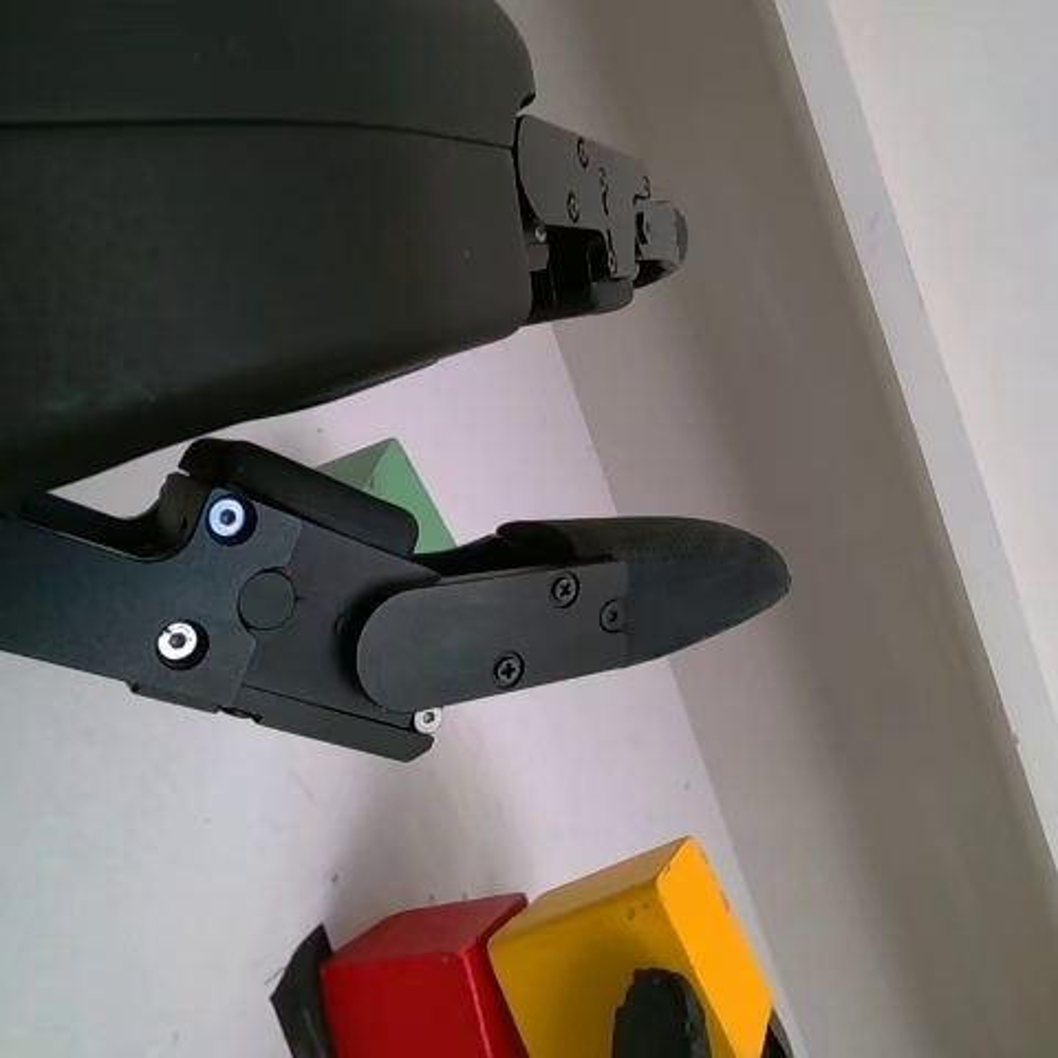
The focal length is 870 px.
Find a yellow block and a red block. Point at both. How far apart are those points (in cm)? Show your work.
Yellow block: at (657, 913), depth ≈ 19.5 cm
Red block: at (411, 986), depth ≈ 21.0 cm
Offset in the image plane ≈ 6.2 cm
Depth offset = 21.0 − 19.5 = 1.5 cm
Total distance = √(offset in the image plane² + depth offset²) = √(6.2² + 1.5²) = 6.4 cm
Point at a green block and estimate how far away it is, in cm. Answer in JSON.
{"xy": [382, 472], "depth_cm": 23.2}
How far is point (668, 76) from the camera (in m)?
0.51
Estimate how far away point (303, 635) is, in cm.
8.7
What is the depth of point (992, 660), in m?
0.52
